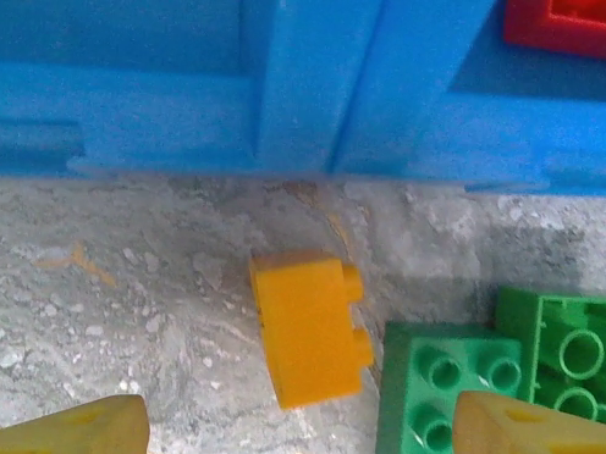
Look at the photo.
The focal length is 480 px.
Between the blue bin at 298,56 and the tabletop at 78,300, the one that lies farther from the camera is the tabletop.
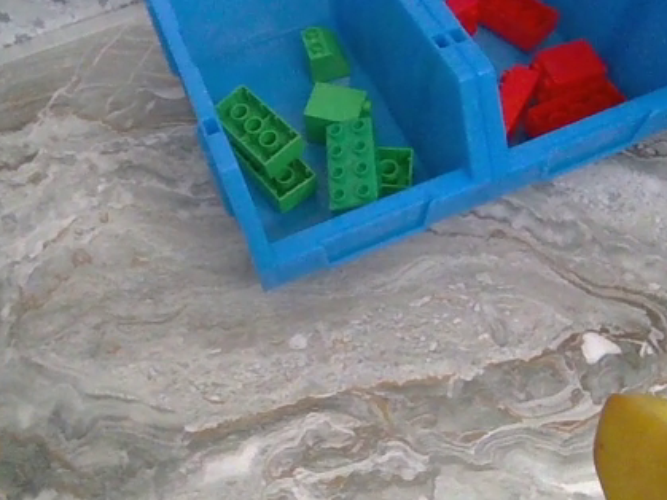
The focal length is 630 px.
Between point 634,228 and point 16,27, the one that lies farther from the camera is point 16,27.
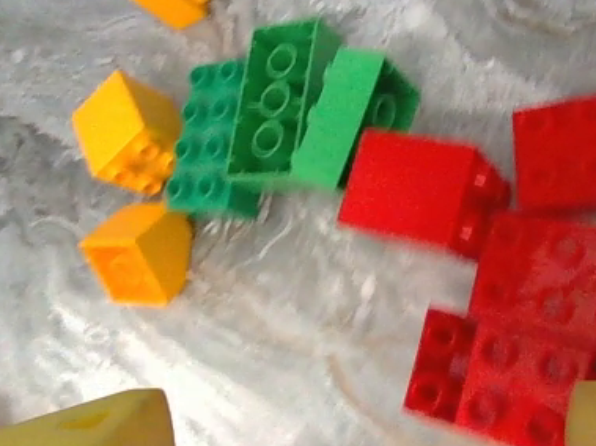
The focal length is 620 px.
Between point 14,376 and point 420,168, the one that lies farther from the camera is point 14,376.
